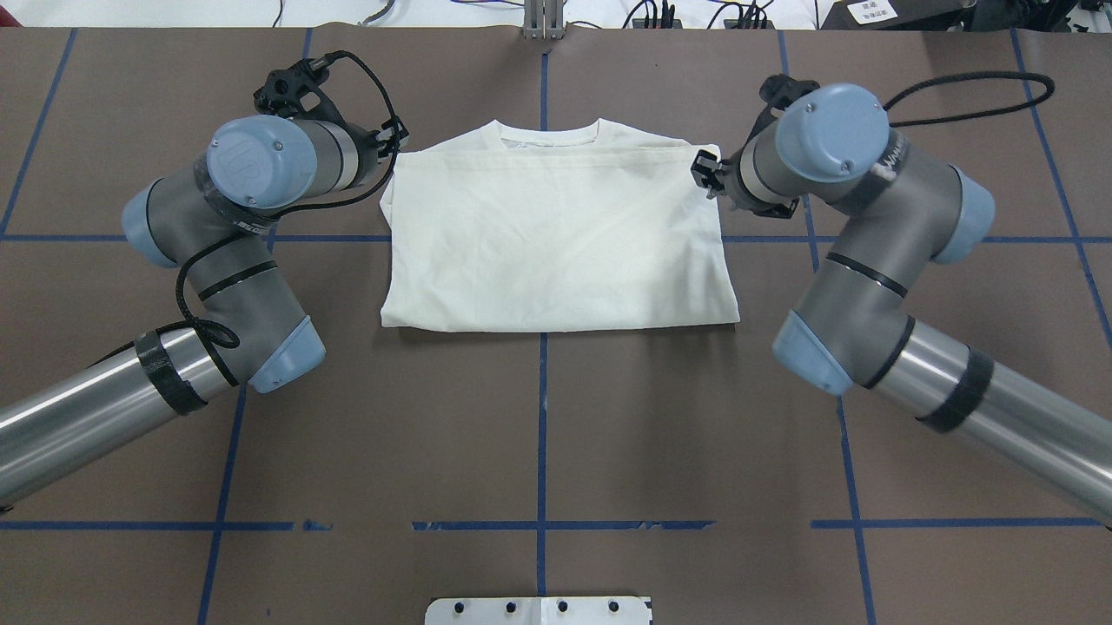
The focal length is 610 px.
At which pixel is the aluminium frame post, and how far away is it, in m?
(543, 19), 0.993 m
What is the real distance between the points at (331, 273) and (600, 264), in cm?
38.9
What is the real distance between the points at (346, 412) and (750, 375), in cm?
54.6
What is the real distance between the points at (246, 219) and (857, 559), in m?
0.785
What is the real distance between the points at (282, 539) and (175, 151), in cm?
61.9
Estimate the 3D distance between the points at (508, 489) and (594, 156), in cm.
51.0
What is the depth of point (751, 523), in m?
0.761
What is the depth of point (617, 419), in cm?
80.2
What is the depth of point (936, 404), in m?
0.515
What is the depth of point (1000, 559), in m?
0.754
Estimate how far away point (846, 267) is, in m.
0.532
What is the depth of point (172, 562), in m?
0.735
